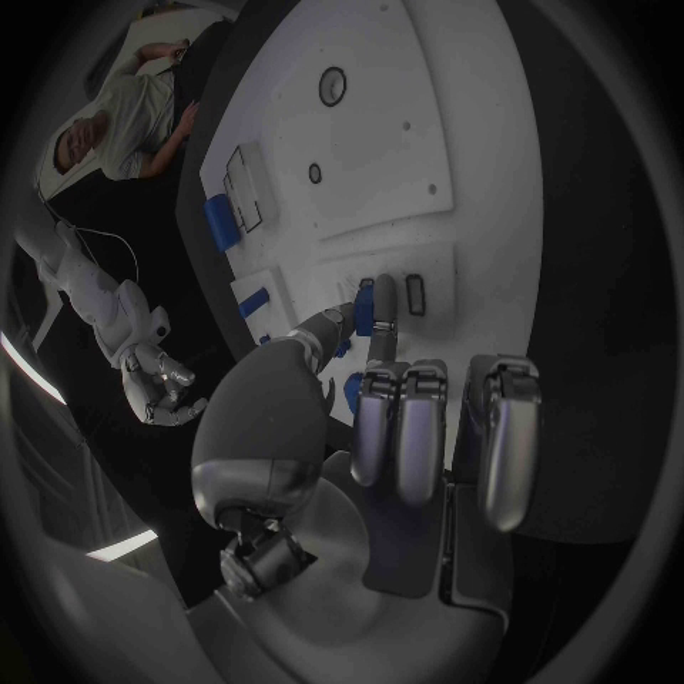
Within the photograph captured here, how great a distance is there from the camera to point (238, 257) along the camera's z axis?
0.867ft

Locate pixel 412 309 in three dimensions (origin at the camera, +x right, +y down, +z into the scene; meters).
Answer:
(0.046, -0.018, 0.130)

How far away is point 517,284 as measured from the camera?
0.08 meters

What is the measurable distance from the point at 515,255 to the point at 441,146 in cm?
6.2

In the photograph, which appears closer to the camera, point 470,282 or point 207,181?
point 470,282

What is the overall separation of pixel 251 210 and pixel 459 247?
18.6 centimetres

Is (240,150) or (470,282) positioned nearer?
(470,282)

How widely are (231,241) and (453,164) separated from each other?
0.850 ft

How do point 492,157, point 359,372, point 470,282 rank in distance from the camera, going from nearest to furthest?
point 492,157
point 470,282
point 359,372

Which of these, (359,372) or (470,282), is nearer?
(470,282)

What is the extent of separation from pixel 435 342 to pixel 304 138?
6.26 inches

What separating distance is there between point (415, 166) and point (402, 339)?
0.11 m

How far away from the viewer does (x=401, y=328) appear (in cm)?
14.5

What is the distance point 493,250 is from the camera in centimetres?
8.6

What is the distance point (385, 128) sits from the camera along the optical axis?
8.1cm

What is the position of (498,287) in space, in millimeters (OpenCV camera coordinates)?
(91, -27, 93)

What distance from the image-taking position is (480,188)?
75 mm

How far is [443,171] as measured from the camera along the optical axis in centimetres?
7.7

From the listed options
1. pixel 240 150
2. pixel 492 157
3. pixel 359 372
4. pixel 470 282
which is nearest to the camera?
pixel 492 157

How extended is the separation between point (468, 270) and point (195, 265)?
676 millimetres

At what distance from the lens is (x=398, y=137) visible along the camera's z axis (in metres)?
0.08

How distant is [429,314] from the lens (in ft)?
0.41

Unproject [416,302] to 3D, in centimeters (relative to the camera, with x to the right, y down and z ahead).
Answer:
(4.8, -2.2, 12.5)
